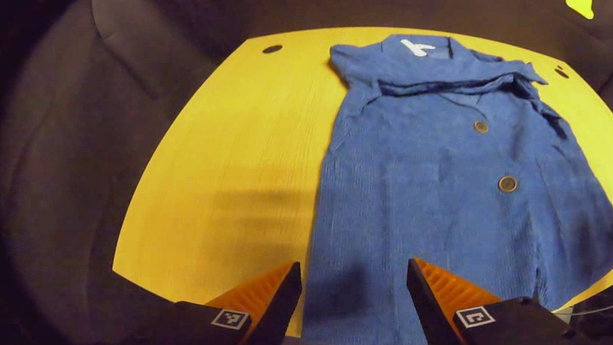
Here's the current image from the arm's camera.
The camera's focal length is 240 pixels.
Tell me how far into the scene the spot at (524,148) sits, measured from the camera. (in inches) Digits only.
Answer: 7.6
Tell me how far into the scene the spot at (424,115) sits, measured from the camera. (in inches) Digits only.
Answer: 10.6
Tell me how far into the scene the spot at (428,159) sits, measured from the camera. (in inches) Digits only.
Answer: 9.2
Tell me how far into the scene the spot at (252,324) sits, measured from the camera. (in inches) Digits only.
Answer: 2.9
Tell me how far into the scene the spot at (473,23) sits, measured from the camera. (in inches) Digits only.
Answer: 15.0
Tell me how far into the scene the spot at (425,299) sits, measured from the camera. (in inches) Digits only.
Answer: 3.4
